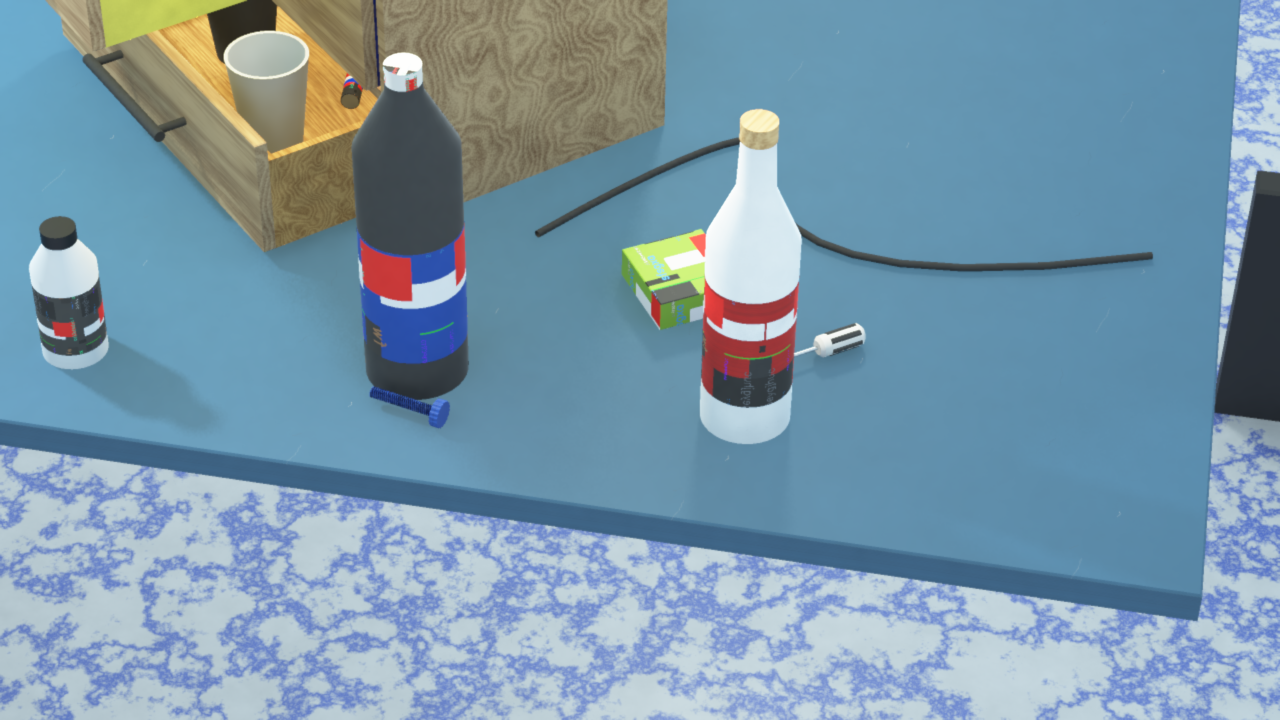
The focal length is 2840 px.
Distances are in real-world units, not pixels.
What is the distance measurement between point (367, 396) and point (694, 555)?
115.2cm

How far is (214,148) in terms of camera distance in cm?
252.8

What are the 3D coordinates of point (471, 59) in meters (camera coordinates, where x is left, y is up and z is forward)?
(0.149, 0.266, 2.506)

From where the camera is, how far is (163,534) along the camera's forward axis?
3500 millimetres

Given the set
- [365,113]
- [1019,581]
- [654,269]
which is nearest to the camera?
[1019,581]

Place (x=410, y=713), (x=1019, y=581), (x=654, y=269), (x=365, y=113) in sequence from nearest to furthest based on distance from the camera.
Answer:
(x=1019, y=581) < (x=654, y=269) < (x=365, y=113) < (x=410, y=713)

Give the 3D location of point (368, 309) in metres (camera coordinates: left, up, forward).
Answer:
(0.225, 0.042, 2.348)

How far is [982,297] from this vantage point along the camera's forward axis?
2.504m

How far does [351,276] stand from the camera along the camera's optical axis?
251.4 cm

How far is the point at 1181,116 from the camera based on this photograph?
271.9 cm

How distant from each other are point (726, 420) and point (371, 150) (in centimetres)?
37.0

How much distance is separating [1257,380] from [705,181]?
1.270 meters

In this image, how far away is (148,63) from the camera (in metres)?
2.595

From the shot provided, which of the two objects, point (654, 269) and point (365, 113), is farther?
point (365, 113)

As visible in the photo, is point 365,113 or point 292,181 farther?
point 365,113

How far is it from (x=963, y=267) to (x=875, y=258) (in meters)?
0.079

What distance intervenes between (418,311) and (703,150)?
1.432ft

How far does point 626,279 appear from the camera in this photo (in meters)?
2.511

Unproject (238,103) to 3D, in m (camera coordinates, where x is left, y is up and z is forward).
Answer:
(0.366, 0.234, 2.583)

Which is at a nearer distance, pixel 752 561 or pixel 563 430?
pixel 563 430

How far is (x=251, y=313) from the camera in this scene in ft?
8.114

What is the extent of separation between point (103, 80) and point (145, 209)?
13.0 cm

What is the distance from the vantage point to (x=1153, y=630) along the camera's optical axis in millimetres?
3397
